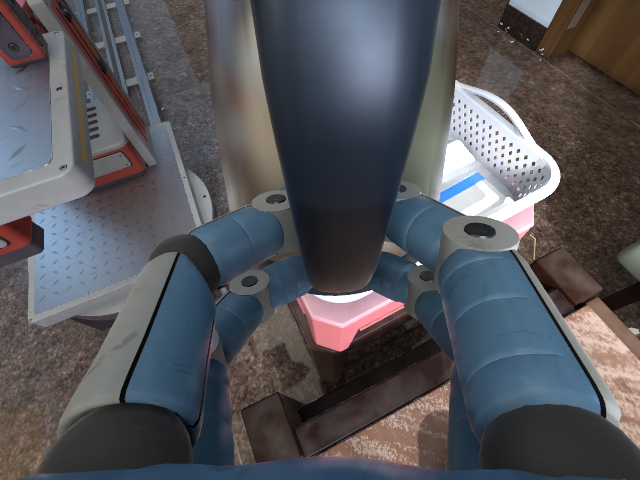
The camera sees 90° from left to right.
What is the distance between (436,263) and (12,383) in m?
1.255

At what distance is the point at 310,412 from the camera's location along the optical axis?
0.542 m

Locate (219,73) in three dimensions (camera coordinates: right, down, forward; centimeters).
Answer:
(-4.7, -7.8, 15.0)

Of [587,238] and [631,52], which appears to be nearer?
[587,238]

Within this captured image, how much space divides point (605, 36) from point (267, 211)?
1.935m

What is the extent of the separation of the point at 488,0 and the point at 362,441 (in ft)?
7.375

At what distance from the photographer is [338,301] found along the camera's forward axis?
323 mm

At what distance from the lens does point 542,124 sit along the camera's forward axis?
1272 mm

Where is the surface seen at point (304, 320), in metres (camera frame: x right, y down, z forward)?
(-0.025, 0.131, 0.518)

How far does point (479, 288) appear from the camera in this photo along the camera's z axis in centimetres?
6.2

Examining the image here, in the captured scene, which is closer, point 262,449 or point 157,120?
point 262,449

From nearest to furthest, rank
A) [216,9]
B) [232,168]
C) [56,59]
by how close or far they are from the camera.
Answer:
[216,9]
[232,168]
[56,59]

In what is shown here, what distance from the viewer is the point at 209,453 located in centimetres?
7.4

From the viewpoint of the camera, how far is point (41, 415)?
2.762 ft

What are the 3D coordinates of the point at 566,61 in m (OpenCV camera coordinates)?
(1.128, -0.817, 1.459)

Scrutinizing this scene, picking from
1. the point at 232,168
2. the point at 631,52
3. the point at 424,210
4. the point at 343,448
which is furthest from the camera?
the point at 631,52

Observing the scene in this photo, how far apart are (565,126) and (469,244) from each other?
1576 millimetres

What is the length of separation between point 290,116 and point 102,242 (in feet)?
2.863

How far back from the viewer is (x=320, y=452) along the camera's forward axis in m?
0.397

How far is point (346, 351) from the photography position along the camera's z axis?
53.1cm

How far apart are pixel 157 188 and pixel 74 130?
2.093ft

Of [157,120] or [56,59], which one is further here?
[157,120]

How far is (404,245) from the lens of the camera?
0.096 m
